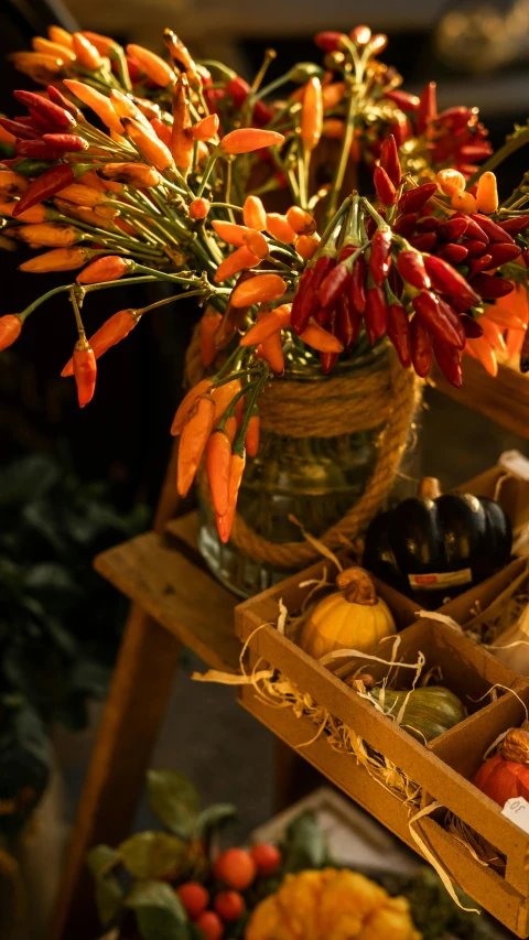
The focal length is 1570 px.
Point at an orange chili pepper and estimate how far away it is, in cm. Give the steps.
Pixel: (194, 441)
Opposite edges: (180, 495), (207, 395)
Apparent size = sqrt((207 - 180)^2 + (495 - 395)^2) = 104 px
Actual size ≈ 5.3 cm
Distance from the camera = focal length * actual size / apparent size = 1570 * 5.3 / 104 = 80.0 cm
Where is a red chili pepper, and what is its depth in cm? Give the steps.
Pixel: (218, 468)
Opposite edges: (217, 428), (219, 515)
Apparent size = sqrt((219 - 217)^2 + (515 - 428)^2) = 87 px
Actual size ≈ 4.5 cm
Distance from the camera = focal length * actual size / apparent size = 1570 * 4.5 / 87 = 81.2 cm
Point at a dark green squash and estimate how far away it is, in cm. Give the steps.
Pixel: (438, 542)
Opposite edges: (364, 554), (510, 530)
Apparent size = sqrt((510 - 364)^2 + (554 - 530)^2) = 148 px
Actual size ≈ 8.7 cm
Distance from the camera = focal length * actual size / apparent size = 1570 * 8.7 / 148 = 92.3 cm
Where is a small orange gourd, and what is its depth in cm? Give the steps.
Pixel: (347, 617)
Opposite edges: (304, 651), (377, 595)
Apparent size = sqrt((377 - 304)^2 + (651 - 595)^2) = 92 px
Actual size ≈ 5.2 cm
Distance from the camera = focal length * actual size / apparent size = 1570 * 5.2 / 92 = 88.7 cm
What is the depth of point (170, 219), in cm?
86.3
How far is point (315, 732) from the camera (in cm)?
88.8
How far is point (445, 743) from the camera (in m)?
0.806
